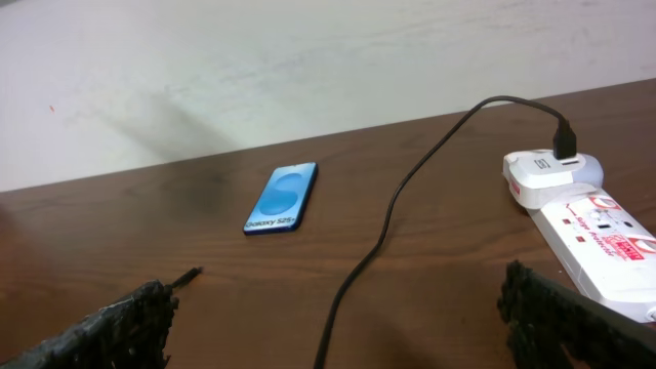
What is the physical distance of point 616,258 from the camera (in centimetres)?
23.3

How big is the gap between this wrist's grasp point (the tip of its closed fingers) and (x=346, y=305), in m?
0.21

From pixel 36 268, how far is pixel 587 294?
25.96 inches

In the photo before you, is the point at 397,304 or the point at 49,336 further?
the point at 49,336

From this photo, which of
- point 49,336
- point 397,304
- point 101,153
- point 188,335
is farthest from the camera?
point 101,153

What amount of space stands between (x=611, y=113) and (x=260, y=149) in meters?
0.55

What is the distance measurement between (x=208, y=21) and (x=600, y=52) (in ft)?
2.02

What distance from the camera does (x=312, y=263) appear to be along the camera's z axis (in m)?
0.34

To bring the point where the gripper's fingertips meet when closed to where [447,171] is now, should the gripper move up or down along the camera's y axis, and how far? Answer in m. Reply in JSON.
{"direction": "up", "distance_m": 0.049}

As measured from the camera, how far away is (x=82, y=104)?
0.67 m

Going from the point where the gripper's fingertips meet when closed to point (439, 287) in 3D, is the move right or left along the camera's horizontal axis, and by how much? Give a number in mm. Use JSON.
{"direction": "right", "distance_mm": 97}

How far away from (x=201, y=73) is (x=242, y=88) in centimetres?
7.8

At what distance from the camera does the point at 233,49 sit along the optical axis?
1.855ft

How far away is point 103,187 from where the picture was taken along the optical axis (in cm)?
69.1

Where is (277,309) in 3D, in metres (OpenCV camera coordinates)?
(-0.044, 0.117, 0.307)

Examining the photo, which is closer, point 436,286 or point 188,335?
point 436,286

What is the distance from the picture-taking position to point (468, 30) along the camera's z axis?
500 millimetres

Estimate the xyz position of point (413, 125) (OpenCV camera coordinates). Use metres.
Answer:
(0.151, -0.097, 0.566)

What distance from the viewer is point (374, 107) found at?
58.6cm

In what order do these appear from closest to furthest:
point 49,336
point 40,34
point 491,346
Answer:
point 491,346 < point 49,336 < point 40,34

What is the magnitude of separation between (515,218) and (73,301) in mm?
503

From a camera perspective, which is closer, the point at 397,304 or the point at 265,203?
the point at 397,304

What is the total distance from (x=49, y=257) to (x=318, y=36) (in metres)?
0.54

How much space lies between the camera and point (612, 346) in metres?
0.06

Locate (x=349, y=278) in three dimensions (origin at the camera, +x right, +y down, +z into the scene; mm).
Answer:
(23, 90, 314)

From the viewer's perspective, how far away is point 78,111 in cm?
67.8

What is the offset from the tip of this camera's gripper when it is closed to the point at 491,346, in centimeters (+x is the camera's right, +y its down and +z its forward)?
(11.6, 7.9, 13.4)
